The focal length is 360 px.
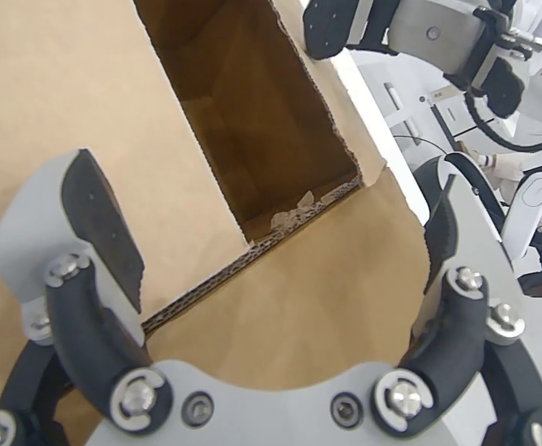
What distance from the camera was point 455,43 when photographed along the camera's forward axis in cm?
20.7

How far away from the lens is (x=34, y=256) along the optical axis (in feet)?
0.267

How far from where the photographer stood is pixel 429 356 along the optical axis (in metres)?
0.071

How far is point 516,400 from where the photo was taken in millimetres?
75

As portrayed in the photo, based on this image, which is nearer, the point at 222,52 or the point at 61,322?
the point at 61,322

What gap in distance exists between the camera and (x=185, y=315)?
150 mm

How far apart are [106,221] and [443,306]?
90 mm

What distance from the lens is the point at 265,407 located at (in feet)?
0.206

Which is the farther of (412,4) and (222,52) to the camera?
(222,52)

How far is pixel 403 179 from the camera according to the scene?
2.286 feet

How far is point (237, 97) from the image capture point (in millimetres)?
381

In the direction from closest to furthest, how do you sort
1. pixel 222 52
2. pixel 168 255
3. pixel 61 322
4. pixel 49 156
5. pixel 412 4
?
pixel 61 322, pixel 49 156, pixel 168 255, pixel 412 4, pixel 222 52

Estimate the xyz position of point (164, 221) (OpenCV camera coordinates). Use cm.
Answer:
(-4.8, -0.1, 16.1)

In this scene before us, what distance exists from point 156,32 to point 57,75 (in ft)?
0.799

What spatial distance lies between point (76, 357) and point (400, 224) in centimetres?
25.5

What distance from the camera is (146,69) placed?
0.173 m

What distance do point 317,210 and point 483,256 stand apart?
14.5cm

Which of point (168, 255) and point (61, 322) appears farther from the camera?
point (168, 255)

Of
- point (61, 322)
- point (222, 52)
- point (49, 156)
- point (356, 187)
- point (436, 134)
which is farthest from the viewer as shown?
point (436, 134)

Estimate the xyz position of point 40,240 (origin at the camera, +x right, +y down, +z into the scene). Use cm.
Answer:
(-5.3, 0.4, 8.1)

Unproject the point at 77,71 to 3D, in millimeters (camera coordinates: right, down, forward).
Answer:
(-87, -66, 146)

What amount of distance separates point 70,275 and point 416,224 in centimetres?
27.9

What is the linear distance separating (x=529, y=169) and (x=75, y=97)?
6.966ft
